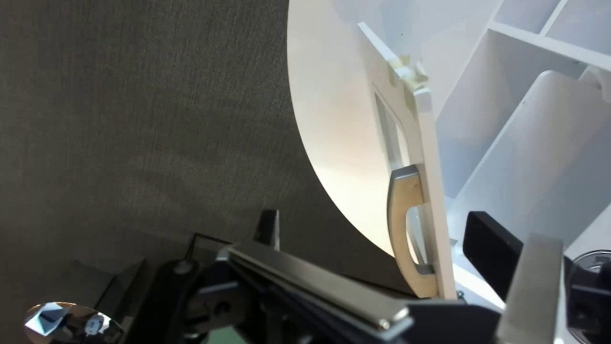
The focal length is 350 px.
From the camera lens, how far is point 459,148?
18.30 inches

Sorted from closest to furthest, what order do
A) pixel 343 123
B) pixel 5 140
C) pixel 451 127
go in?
pixel 451 127 → pixel 343 123 → pixel 5 140

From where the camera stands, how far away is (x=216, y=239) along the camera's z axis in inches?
66.92

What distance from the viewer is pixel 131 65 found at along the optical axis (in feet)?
4.157

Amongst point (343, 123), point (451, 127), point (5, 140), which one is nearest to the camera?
point (451, 127)

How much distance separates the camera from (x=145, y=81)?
1.297 metres

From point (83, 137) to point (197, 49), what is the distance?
0.636 meters

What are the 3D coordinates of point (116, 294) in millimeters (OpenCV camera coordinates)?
(-943, 594, 1737)

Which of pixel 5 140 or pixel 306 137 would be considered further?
pixel 5 140

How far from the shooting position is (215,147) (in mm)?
1432

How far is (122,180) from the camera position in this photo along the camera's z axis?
60.38 inches

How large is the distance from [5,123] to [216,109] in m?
0.877

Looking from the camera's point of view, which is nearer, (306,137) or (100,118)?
(306,137)

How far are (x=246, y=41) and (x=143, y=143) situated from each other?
60.7 centimetres

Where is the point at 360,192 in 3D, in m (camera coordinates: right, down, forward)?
(0.100, 0.034, 0.655)

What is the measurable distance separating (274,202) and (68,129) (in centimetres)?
88.7

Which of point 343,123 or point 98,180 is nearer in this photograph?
point 343,123

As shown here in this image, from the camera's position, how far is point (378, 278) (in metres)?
1.825

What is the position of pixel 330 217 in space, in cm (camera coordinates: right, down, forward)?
(10.9, 19.9, 160.8)

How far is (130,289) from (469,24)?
1.874m

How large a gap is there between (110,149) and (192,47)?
22.97 inches

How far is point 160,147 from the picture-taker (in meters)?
1.441

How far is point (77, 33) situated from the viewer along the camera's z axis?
121.7cm
